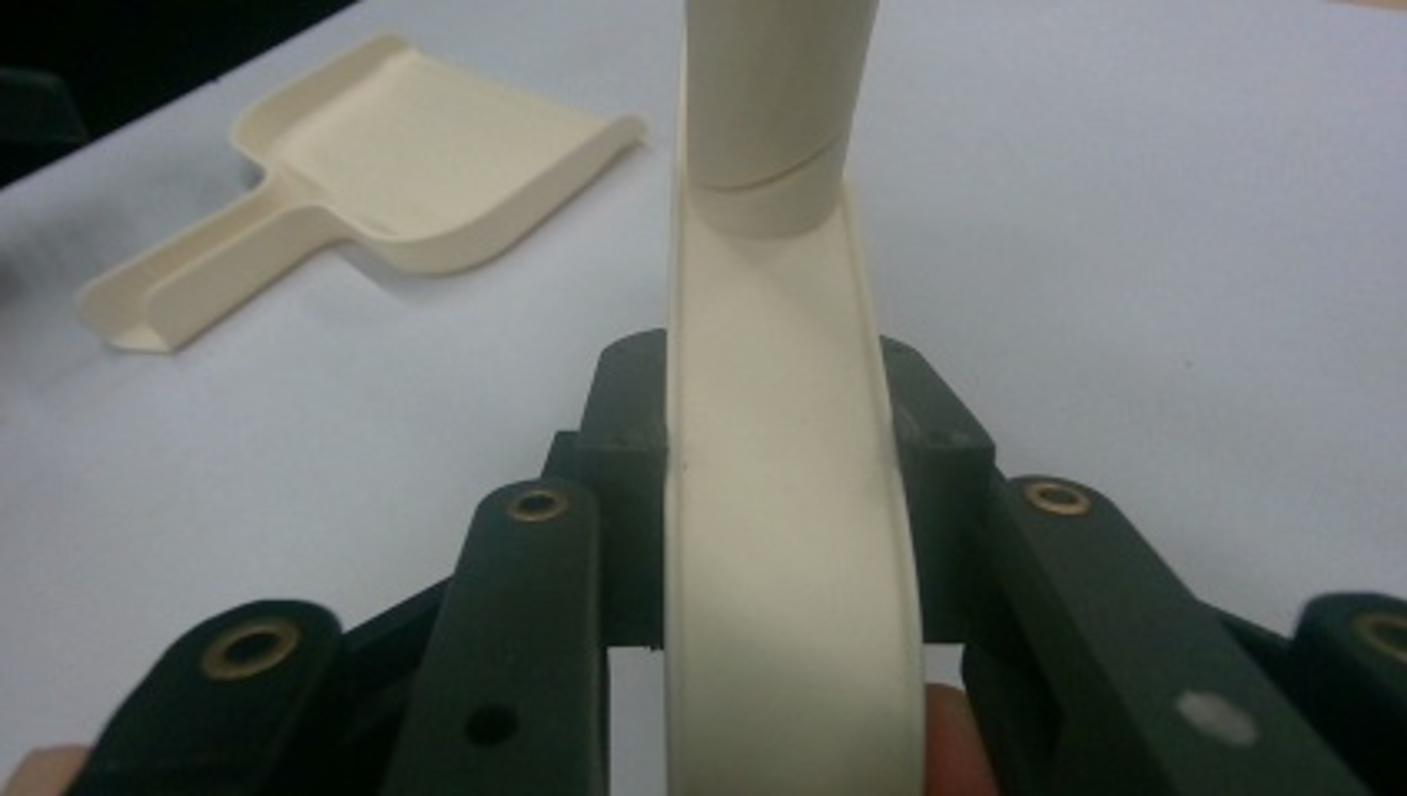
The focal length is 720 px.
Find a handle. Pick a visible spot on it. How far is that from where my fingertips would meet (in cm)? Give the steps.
Where the fingertips would meet: pixel (759, 439), depth: about 11.2 cm
Handle: pixel (157, 300), depth: about 23.8 cm
Forward = object depth - fingertip depth = 23.8 - 11.2 = 12.6 cm
Right of the fingertips: about -19.0 cm
Down from the fingertips: about -3.9 cm
Straight-line distance = sqrt(forward^2 + right^2 + down^2) = sqrt(12.6^2 + (-19.0)^2 + (-3.9)^2) = 23.1 cm
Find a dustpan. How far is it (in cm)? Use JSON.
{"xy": [416, 160], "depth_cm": 29.8}
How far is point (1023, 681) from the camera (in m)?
0.066
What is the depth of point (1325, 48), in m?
0.239
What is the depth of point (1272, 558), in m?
0.143
